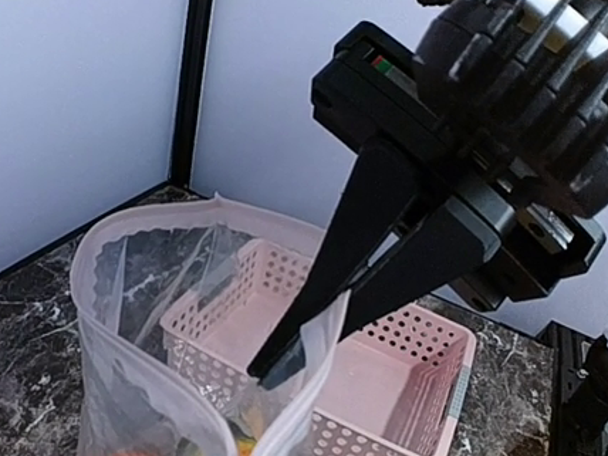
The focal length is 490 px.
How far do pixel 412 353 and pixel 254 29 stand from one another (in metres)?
0.556

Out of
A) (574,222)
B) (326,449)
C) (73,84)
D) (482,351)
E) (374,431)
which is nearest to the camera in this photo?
(574,222)

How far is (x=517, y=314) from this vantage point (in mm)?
769

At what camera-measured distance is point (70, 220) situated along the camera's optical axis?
683 mm

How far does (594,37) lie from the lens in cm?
5.6

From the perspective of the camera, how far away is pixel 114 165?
2.409ft

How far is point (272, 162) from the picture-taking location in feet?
2.764

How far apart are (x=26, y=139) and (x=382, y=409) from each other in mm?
546

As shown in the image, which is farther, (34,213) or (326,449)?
(34,213)

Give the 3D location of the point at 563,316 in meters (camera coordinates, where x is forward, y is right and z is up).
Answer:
(0.736, 0.440, -0.143)

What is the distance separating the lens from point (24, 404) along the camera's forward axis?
0.403 metres

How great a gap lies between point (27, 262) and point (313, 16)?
562mm

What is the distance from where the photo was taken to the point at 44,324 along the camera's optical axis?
500 mm

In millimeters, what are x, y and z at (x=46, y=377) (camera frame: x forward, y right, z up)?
(440, -265, -157)

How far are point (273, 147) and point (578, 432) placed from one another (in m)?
0.645

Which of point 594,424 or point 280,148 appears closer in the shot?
point 594,424

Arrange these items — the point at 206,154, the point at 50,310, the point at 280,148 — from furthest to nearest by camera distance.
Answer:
the point at 206,154 > the point at 280,148 > the point at 50,310

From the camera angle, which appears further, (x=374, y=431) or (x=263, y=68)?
(x=263, y=68)

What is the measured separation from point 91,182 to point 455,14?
73.0 cm

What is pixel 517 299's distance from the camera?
0.532 feet

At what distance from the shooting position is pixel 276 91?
2.587 feet

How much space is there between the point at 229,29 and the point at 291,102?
16.9 centimetres

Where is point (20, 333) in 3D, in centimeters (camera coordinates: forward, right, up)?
(47.8, -31.9, -12.0)
